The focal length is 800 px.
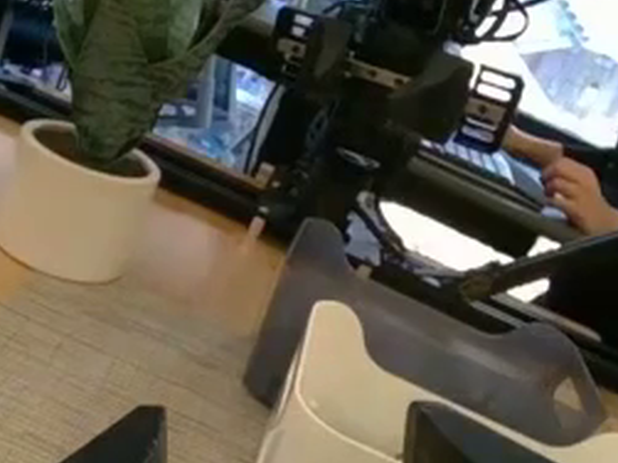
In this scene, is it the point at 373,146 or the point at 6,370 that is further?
the point at 373,146

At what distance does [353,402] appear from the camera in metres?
0.433

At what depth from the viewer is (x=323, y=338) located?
424mm

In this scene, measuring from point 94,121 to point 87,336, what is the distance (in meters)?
0.136

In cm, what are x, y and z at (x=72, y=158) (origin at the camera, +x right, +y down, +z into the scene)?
(-15.7, -4.8, 51.5)

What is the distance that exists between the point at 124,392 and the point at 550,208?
0.818 metres

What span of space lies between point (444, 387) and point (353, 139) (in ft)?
0.968

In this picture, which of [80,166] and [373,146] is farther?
[373,146]

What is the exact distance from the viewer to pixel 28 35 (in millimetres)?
2394

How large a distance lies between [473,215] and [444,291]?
330 millimetres

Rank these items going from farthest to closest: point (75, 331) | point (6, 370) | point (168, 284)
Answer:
1. point (168, 284)
2. point (75, 331)
3. point (6, 370)

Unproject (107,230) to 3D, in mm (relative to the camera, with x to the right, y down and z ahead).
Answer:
(-132, -1, 509)

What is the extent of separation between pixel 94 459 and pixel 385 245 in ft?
2.393

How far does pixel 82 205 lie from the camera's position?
19.33 inches

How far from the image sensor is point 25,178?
486 mm

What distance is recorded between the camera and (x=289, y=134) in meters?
0.995

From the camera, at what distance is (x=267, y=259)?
721 millimetres

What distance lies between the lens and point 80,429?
0.372 meters

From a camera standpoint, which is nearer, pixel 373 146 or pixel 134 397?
pixel 134 397

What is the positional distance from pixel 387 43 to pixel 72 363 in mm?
338

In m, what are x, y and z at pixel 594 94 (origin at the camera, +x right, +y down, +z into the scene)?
(1.157, -0.555, 3.545)

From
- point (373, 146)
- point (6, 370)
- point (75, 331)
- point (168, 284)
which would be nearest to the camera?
point (6, 370)

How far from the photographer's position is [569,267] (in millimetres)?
769
